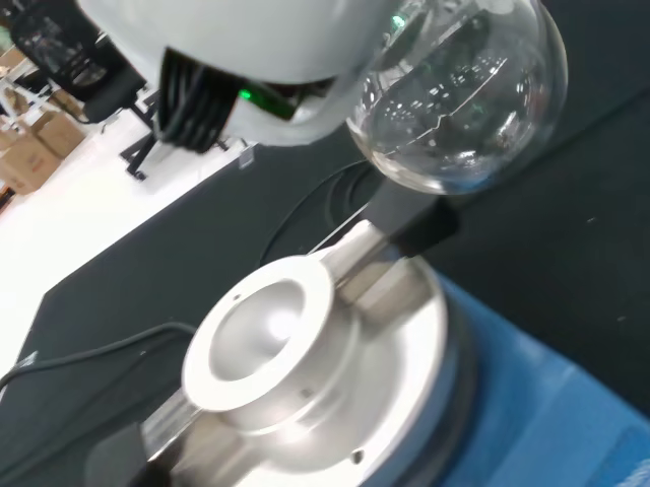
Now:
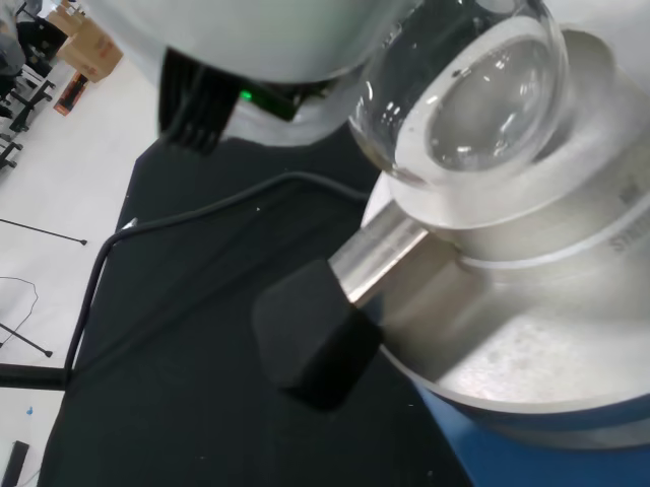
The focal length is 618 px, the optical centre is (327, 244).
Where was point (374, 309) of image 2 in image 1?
[169, 462]
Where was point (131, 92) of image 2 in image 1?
[58, 207]
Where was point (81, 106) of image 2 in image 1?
[5, 218]
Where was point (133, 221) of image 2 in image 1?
[33, 355]
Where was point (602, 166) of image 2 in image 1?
[287, 378]
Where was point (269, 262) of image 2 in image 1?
[145, 403]
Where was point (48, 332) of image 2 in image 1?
out of view
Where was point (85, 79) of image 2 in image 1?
[13, 192]
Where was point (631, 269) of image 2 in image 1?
[313, 438]
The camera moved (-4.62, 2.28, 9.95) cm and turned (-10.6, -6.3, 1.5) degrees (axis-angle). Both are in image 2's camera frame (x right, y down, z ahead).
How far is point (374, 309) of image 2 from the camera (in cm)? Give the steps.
Match in image 1: (169, 462)
Lens distortion: small
With the camera's turn undone = (169, 462) rotated by (10.6, 6.3, -1.5) degrees = (249, 340)
Shift in x = 249 - 374 = -125 px
Pixels from centre = 249 - 327 = -78 px
Depth = (focal length * move right - pixels from centre * move ahead) / shift = (618 * (-4.62) - (-78) * 9.95) / (-125) = (-2855.16 - (-776.1)) / (-125) = -2079.06 / (-125) = 16.6 cm
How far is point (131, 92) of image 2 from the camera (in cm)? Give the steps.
Match in image 1: (58, 207)
Lens distortion: small
With the camera's turn undone = (58, 207) rotated by (10.6, 6.3, -1.5) degrees = (127, 100)
Shift in y = 100 - 92 = 8 px, too small to triangulate
Estimated depth: about 390.9 cm
